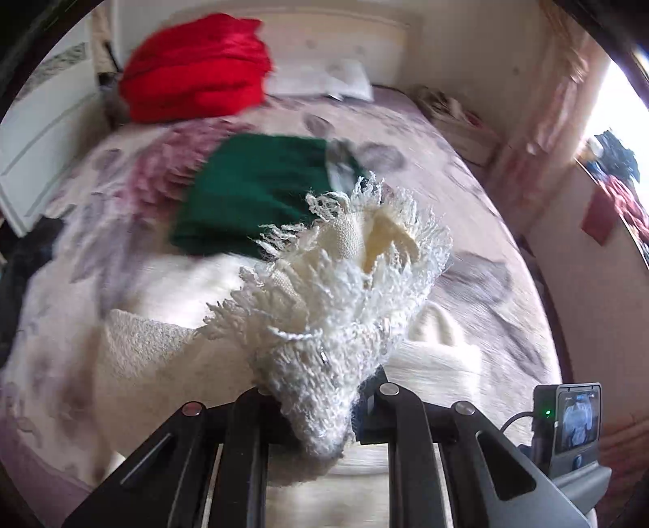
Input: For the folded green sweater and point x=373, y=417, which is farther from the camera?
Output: the folded green sweater
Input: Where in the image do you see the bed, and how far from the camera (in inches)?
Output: x=487, y=228, 18.7 in
